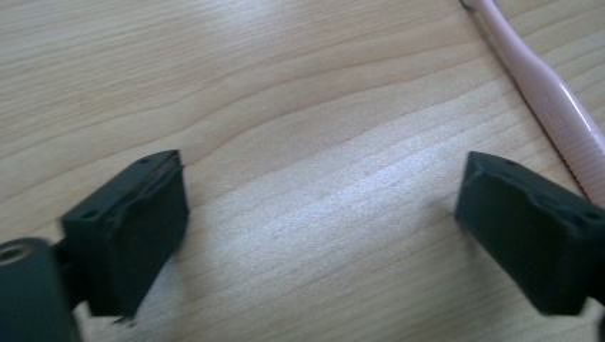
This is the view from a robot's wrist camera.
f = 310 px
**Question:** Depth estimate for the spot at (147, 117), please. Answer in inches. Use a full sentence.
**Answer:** From the lens, the spot at (147, 117) is about 4.6 inches away.

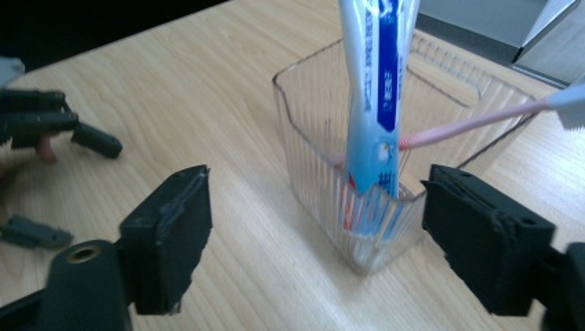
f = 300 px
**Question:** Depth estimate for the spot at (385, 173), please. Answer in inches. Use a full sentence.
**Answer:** From the lens, the spot at (385, 173) is about 6.9 inches away.

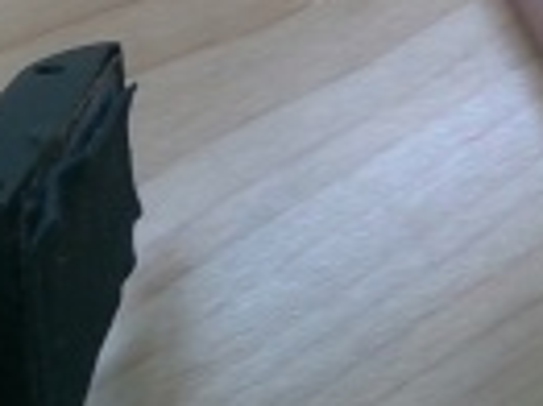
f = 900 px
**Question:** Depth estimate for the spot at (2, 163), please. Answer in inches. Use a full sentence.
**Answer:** From the lens, the spot at (2, 163) is about 3.1 inches away.

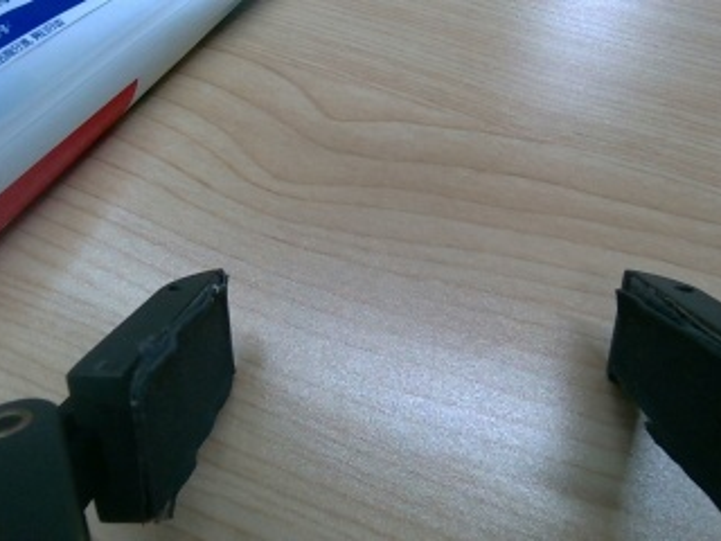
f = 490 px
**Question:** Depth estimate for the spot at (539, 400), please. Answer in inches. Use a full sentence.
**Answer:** From the lens, the spot at (539, 400) is about 3.9 inches away.

